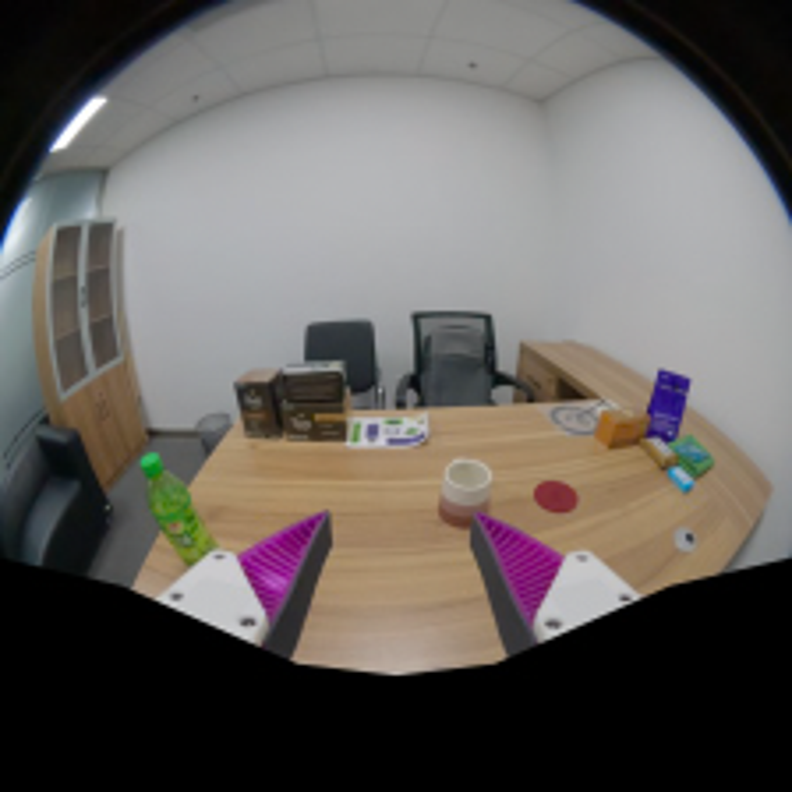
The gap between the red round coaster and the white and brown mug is 10.7 centimetres.
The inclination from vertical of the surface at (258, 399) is 2°.
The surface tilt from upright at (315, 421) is 1°.
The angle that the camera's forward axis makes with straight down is 66°.
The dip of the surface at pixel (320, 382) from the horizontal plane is 87°.
